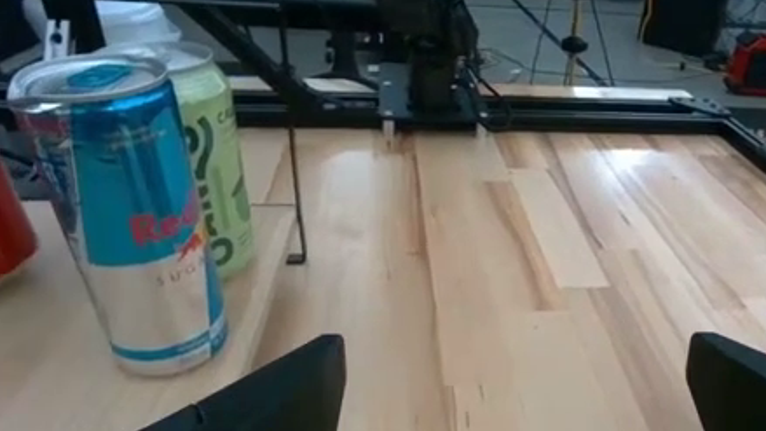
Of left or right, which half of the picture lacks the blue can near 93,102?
Right

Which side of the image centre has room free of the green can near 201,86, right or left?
Right

